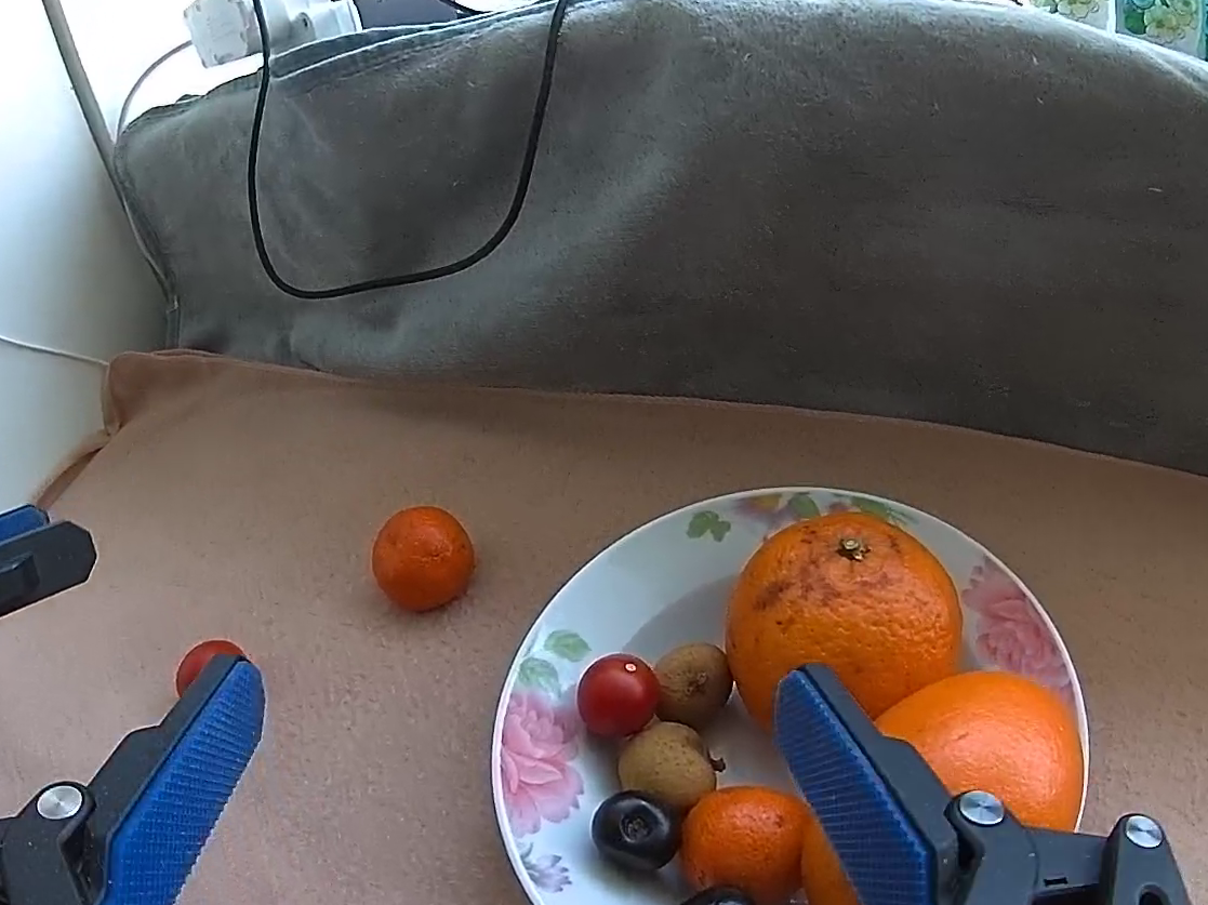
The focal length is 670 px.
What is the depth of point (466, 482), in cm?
31.0
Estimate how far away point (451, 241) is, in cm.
29.2
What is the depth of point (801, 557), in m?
0.170
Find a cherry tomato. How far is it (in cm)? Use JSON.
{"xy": [616, 693], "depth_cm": 17.9}
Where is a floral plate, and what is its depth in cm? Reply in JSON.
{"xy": [728, 545], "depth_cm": 22.4}
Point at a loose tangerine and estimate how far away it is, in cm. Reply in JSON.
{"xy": [422, 558], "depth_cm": 24.7}
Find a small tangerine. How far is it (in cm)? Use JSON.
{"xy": [741, 842], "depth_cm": 13.7}
